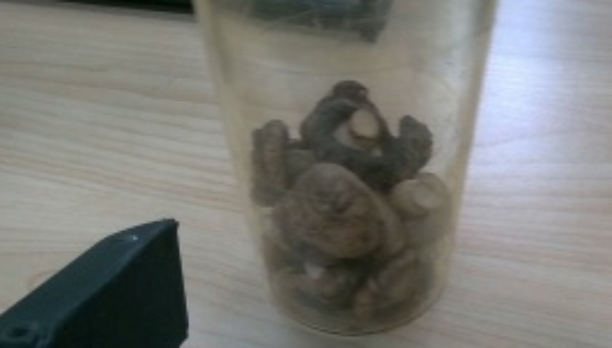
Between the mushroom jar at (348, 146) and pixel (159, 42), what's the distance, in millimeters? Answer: 227
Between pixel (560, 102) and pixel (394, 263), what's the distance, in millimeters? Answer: 154
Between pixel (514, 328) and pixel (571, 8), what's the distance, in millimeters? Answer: 251
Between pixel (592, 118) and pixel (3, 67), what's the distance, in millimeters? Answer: 304
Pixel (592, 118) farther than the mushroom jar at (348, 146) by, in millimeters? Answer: 113
